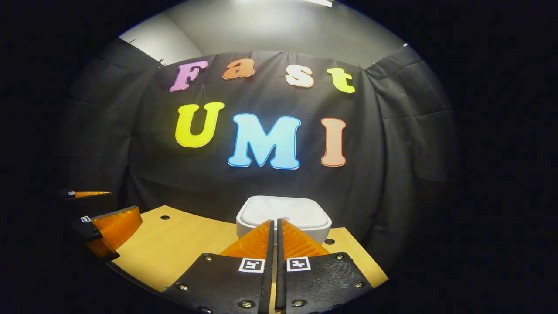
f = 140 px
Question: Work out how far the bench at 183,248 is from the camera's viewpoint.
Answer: Around 0.319 meters.

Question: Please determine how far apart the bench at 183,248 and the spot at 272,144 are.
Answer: approx 0.663 meters

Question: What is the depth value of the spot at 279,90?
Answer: Its depth is about 0.698 meters.

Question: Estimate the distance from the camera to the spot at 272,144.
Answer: 0.677 meters or so.

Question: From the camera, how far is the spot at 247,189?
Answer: Close to 0.674 meters.

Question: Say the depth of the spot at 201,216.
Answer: I'd say 0.649 meters.

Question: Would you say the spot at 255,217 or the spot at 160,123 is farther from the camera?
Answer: The spot at 160,123 is further.

